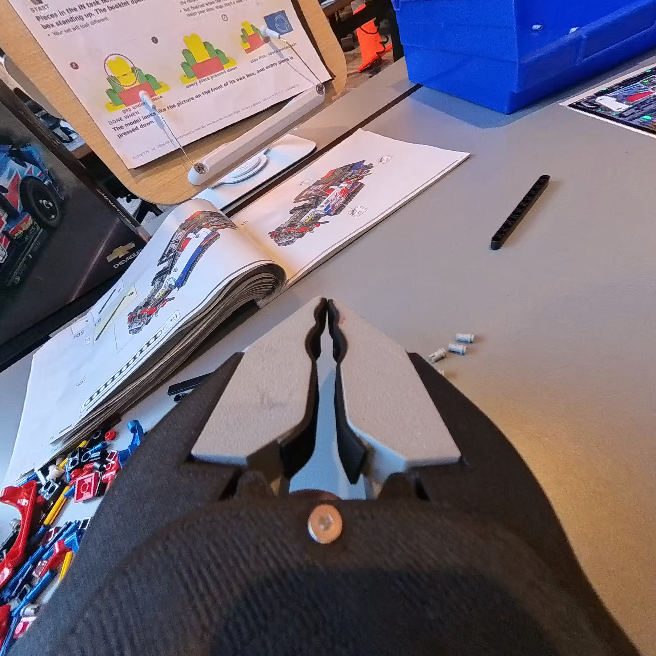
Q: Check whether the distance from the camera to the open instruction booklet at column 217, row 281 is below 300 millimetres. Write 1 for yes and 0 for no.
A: 1
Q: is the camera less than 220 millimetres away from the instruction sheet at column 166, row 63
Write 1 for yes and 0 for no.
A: 0
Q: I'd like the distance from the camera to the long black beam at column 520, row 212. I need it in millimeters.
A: 218 millimetres
